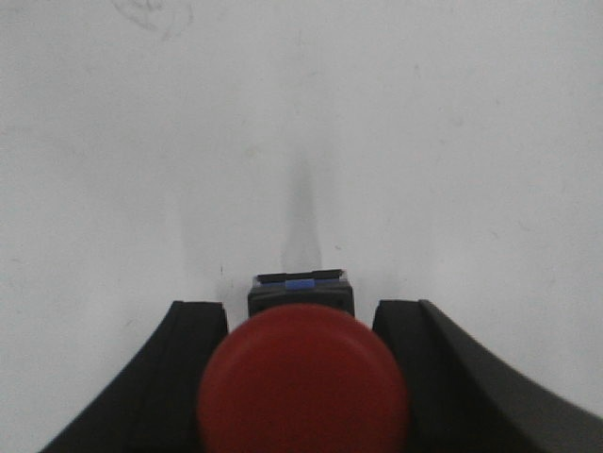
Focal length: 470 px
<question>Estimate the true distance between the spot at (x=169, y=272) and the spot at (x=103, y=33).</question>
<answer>87 millimetres</answer>
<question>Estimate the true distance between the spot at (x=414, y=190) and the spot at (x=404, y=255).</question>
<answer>24 millimetres</answer>
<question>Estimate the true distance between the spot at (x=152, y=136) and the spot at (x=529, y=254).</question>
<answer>144 millimetres</answer>
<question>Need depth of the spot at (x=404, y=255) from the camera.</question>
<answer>173 millimetres</answer>
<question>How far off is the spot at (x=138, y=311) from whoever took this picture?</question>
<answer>169 millimetres</answer>
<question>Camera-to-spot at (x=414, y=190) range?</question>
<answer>172 millimetres</answer>
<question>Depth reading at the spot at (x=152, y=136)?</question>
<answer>168 millimetres</answer>
